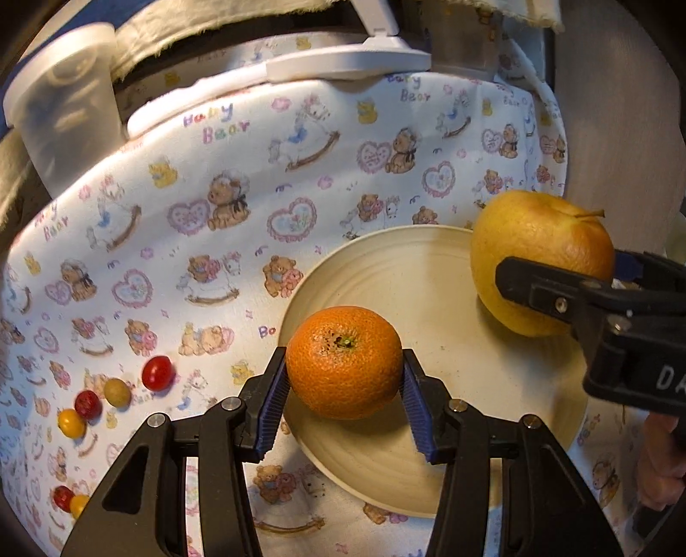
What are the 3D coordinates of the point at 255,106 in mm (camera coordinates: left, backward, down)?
(48, -118, -102)

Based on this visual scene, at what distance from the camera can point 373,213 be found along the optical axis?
0.663 feet

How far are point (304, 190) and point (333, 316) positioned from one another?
0.10 m

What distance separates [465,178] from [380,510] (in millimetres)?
256

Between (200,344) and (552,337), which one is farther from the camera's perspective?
(200,344)

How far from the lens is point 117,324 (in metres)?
0.15

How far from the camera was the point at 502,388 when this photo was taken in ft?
0.41

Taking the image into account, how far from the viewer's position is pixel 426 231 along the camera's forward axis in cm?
20.0

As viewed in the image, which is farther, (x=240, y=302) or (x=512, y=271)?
(x=240, y=302)

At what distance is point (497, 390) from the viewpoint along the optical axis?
0.411 ft

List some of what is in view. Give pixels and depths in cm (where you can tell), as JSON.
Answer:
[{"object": "clear plastic cup", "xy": [64, 103]}, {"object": "orange tangerine", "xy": [343, 362], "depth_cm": 8.9}, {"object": "cream plate", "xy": [429, 266], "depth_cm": 19.4}]

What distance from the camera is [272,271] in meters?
0.19

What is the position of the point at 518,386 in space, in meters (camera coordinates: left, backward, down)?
(-0.106, -0.123, 0.060)

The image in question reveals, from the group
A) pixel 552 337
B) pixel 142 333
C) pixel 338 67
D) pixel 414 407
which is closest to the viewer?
pixel 414 407

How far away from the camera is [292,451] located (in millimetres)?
121

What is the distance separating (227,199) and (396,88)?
136 mm

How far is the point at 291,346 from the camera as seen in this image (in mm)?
100

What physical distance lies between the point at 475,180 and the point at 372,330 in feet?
0.64
